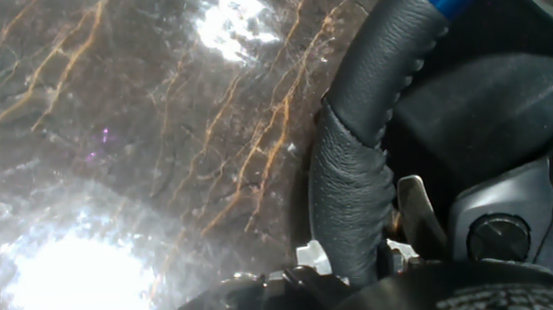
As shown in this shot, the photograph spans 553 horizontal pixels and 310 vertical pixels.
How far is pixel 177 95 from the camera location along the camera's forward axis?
0.311m

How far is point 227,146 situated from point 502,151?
16.7 centimetres

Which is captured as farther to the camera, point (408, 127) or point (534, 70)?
point (408, 127)

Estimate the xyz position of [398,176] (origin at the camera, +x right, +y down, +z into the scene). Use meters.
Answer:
(0.077, 0.014, 0.289)

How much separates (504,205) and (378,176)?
5.6 centimetres

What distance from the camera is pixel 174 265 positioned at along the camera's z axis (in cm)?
27.6

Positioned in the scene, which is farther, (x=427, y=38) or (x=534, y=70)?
(x=534, y=70)

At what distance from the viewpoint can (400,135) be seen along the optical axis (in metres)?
0.271

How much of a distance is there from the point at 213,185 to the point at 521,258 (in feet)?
0.592

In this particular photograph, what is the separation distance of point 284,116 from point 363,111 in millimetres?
141

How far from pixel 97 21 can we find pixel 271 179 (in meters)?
0.162

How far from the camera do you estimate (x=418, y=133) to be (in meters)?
0.261

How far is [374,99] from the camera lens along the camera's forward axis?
18.7 cm

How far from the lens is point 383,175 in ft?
0.678

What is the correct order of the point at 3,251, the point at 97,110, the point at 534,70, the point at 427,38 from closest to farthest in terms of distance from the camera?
1. the point at 427,38
2. the point at 534,70
3. the point at 3,251
4. the point at 97,110

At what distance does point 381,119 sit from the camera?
7.58 inches

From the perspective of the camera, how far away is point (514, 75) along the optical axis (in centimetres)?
23.5

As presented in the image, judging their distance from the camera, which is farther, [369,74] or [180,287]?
[180,287]

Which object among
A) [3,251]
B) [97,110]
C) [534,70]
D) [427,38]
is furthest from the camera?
[97,110]

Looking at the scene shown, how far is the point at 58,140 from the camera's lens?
282mm

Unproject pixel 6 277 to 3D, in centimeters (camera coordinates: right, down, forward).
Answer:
(-15.0, 6.8, 25.2)

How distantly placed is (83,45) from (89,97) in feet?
0.125

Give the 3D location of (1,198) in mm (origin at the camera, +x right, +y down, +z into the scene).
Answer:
(-160, 25, 263)
